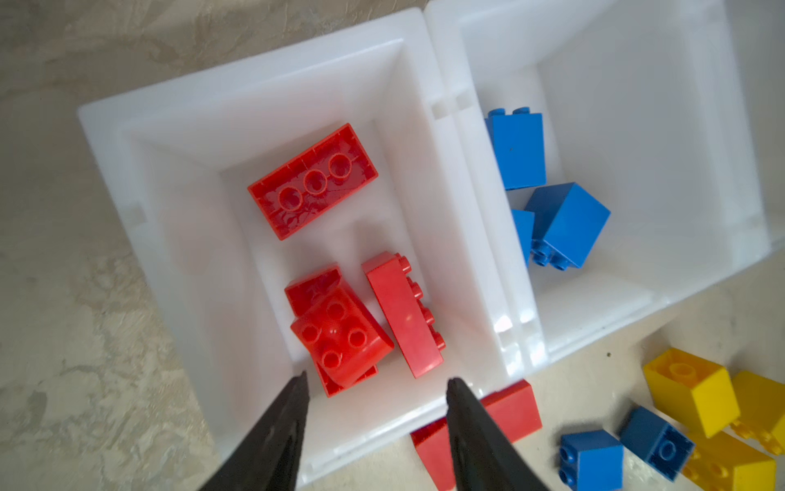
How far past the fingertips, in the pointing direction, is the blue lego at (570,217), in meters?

0.088m

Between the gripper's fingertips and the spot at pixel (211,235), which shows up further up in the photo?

the spot at pixel (211,235)

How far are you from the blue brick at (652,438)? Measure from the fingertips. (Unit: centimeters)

23.9cm

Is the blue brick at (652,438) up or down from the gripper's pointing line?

down

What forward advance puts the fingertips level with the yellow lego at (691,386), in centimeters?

6.4cm

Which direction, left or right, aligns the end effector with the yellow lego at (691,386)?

right

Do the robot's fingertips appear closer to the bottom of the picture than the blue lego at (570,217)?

yes

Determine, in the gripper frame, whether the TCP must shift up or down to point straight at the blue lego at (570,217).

up

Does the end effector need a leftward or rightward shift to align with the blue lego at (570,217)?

right

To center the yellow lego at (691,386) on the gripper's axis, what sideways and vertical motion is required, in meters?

right: 0.218m, down: 0.084m

